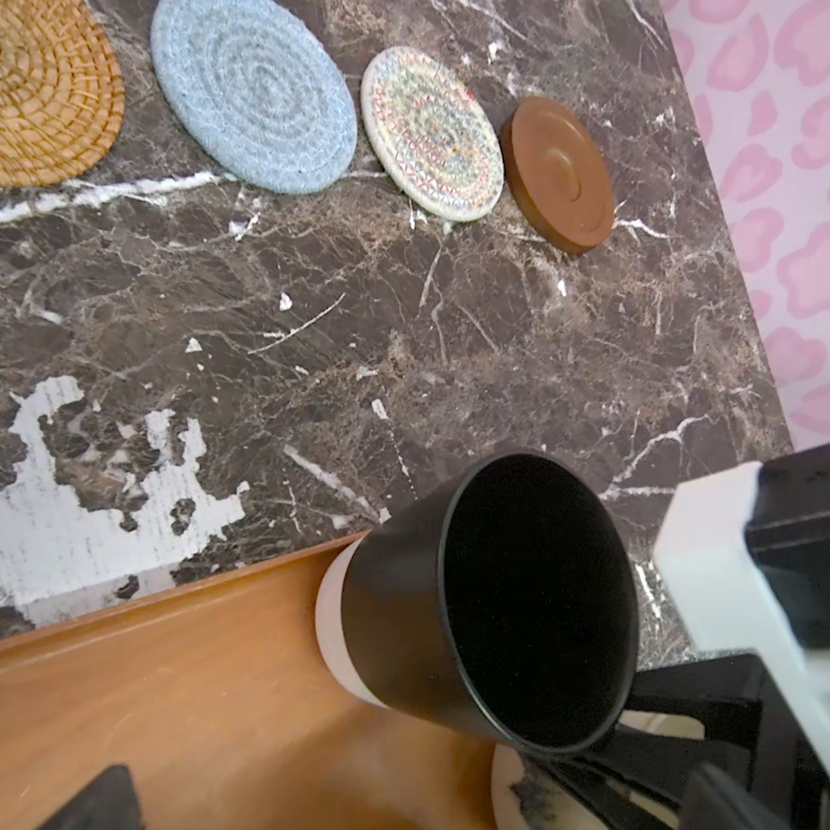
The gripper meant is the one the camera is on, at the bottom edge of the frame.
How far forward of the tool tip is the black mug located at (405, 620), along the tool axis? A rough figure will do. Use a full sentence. Along the tool axis, the black mug located at (405, 620) sits beyond the tool tip by 8 centimeters.
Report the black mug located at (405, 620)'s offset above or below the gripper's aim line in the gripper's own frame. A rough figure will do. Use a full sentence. The up/down offset of the black mug located at (405, 620) from the tool axis, in the gripper's frame, is 3 centimeters down.
